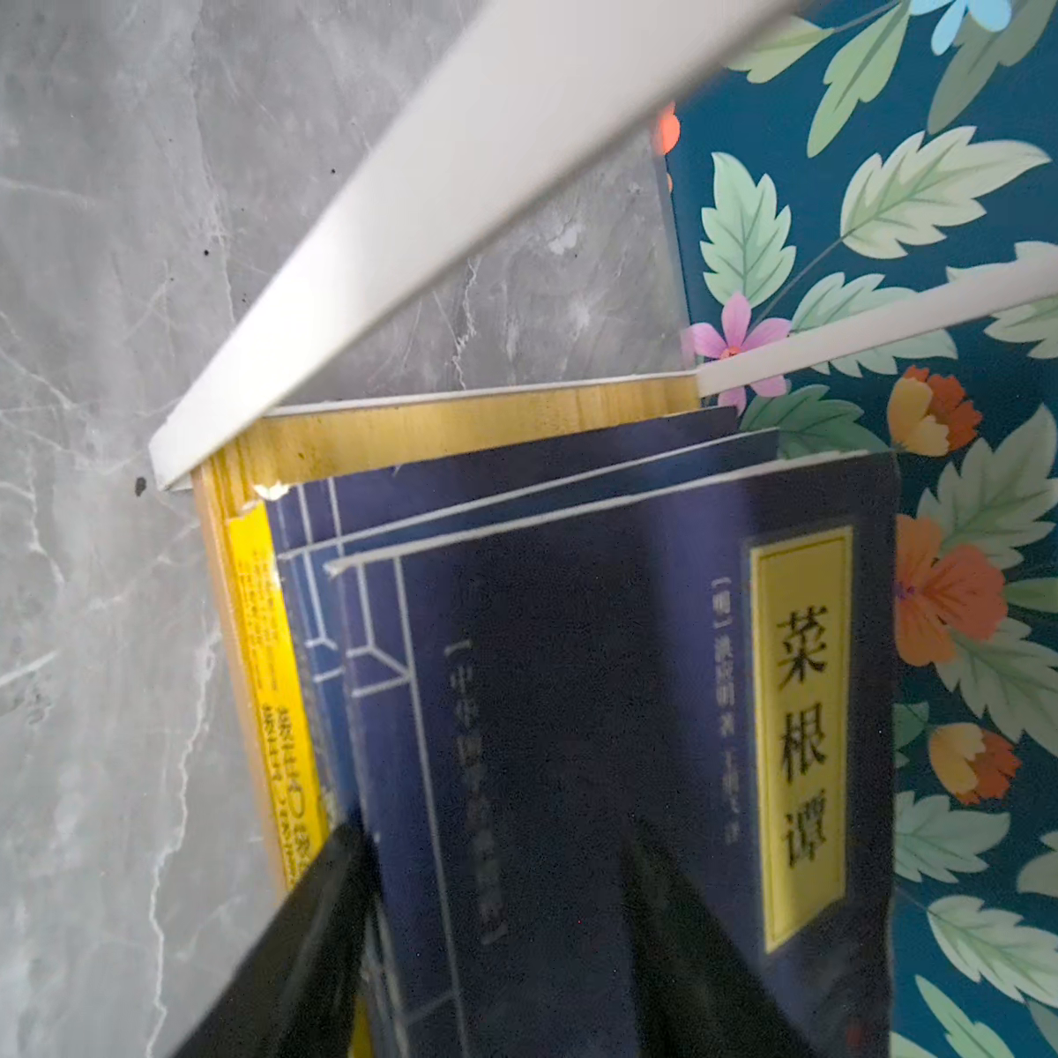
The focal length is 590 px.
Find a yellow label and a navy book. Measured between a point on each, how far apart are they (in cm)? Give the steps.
Yellow label: at (800, 570), depth: about 13.0 cm
Navy book: at (630, 655), depth: about 11.0 cm
Offset across the image: about 4.3 cm
Depth offset = 13.0 - 11.0 = 2.0 cm
Straight-line distance = sqrt(offset across the image^2 + depth offset^2) = sqrt(4.3^2 + 2.0^2) = 4.7 cm
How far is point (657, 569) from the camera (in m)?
0.111
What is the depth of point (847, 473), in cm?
13.3
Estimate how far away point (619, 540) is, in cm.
10.7
